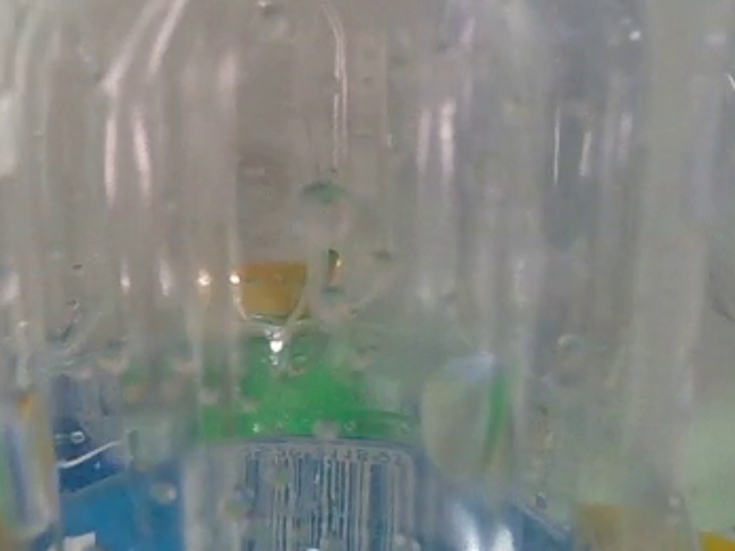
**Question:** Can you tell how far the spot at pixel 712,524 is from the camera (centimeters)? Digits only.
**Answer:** 23.4

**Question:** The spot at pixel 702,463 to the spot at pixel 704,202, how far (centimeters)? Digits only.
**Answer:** 7.2

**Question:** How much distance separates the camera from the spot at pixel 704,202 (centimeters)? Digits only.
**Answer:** 24.4

